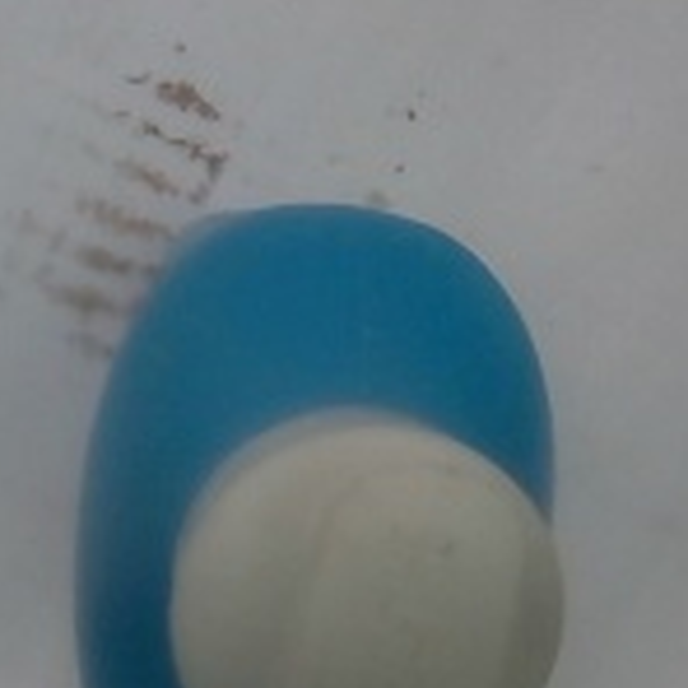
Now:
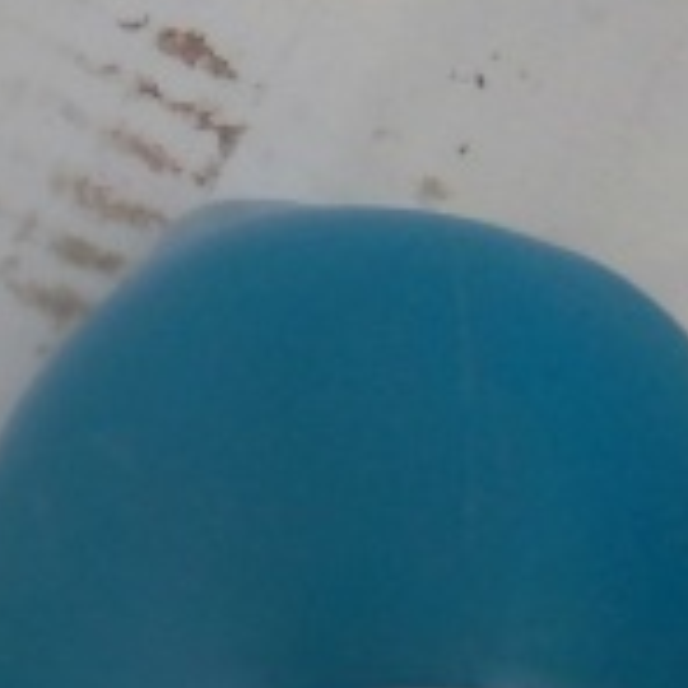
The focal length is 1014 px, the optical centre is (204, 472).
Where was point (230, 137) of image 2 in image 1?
[216, 164]
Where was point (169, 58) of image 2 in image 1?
[166, 104]
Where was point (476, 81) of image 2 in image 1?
[408, 115]
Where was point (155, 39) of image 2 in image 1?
[155, 90]
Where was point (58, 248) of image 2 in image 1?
[82, 257]
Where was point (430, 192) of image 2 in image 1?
[375, 202]
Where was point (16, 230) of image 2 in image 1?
[48, 243]
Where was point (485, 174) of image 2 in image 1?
[418, 187]
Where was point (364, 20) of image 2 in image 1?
[318, 71]
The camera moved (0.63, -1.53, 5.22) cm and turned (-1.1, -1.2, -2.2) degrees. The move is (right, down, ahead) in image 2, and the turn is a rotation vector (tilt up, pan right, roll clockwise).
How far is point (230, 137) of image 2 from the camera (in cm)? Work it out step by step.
Match in image 1: (216, 164)
Lens distortion: small
With the camera's turn undone = (216, 164) rotated by (1.1, 1.2, 2.2) degrees = (250, 144)
Shift in x = 250 - 230 = 20 px
Pixels from centre = 250 - 204 = 46 px
Depth = (focal length * move right - pixels from centre * move ahead) / shift = (1014 * 0.63 - 46 * 5.22) / 20 = (638.82 - 240.12) / 20 = 398.7 / 20 = 19.9 cm
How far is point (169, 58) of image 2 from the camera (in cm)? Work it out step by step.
Match in image 1: (166, 104)
Lens distortion: small
With the camera's turn undone = (166, 104) rotated by (1.1, 1.2, 2.2) degrees = (202, 81)
Shift in x = 202 - 169 = 33 px
Pixels from centre = 202 - 204 = -2 px
Depth = (focal length * move right - pixels from centre * move ahead) / shift = (1014 * 0.63 - (-2) * 5.22) / 33 = (638.82 - (-10.44)) / 33 = 649.26 / 33 = 19.7 cm
